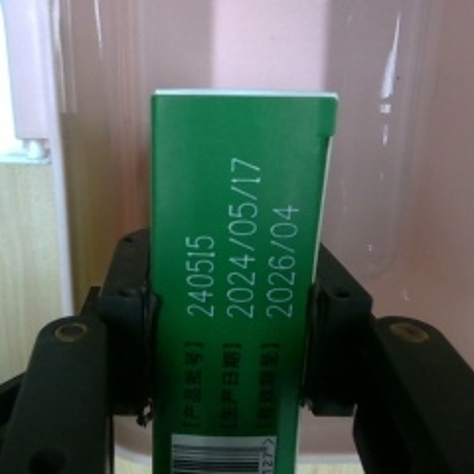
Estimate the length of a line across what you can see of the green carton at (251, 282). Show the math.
Actual size ≈ 2.8 cm
Endpoints: (151, 281), (311, 284)
Apparent size = √((311 - 151)² + (284 - 281)²) = 160 px
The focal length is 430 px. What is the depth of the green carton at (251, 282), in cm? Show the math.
Distance = focal length · actual size / apparent size = 430 · 2.8 / 160 = 7.5 cm
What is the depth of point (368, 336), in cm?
7.4
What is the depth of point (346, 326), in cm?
7.6
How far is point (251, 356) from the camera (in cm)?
7.8
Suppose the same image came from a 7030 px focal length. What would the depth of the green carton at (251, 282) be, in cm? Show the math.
Distance = focal length · actual size / apparent size = 7030 · 2.8 / 160 = 123.0 cm
